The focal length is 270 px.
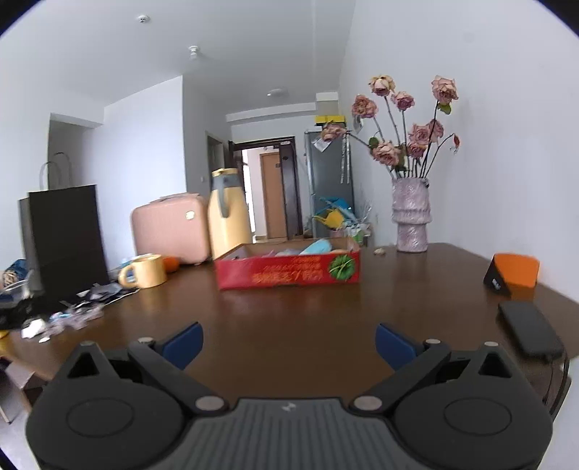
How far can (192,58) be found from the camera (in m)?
2.182

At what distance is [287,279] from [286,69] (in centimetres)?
344.6

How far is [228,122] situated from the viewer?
454.4 centimetres

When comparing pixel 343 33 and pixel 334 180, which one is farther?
pixel 334 180

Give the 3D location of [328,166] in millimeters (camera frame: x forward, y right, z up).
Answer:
(3257, 492, 1183)

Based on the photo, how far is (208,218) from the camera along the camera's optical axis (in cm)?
87.4

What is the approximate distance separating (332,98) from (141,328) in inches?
164.00

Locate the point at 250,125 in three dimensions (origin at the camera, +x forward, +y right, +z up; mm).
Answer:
(4713, -744, 2589)

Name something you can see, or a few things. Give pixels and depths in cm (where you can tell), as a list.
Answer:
- dark phone [530, 334]
- orange-black block [512, 277]: 43.0 cm
- box [288, 273]: 59.0 cm

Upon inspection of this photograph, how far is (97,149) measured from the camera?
2901mm

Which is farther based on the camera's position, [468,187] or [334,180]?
[334,180]

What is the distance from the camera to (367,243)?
239.8 centimetres

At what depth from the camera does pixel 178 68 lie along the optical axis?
2416 millimetres

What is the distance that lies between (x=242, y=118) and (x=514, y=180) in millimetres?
4870

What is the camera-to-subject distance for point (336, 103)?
3.566 metres

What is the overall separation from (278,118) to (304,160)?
0.981 metres

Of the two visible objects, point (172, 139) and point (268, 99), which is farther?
point (268, 99)

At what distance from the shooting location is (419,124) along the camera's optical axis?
102.2 centimetres
